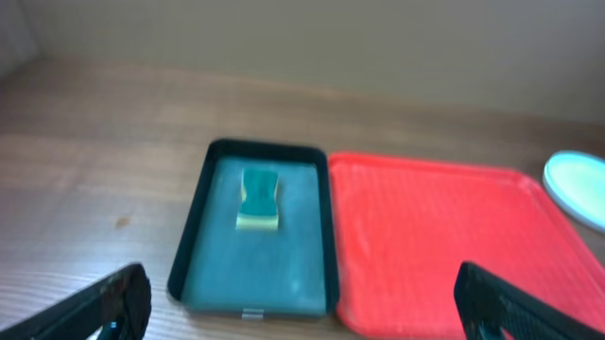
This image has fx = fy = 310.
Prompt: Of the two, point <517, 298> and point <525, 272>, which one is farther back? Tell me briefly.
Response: Point <525, 272>.

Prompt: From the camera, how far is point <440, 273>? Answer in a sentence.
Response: The camera is 0.411 metres from point <440, 273>.

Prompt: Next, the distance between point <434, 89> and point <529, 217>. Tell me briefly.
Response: About 0.357 metres.

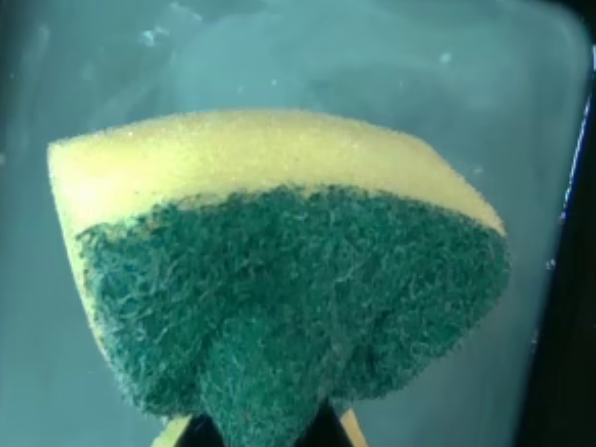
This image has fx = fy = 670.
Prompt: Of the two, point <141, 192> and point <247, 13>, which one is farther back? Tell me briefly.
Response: Point <247, 13>.

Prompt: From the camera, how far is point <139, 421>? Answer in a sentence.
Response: The camera is 0.188 metres from point <139, 421>.

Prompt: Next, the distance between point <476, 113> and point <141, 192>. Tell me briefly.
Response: About 0.141 metres.

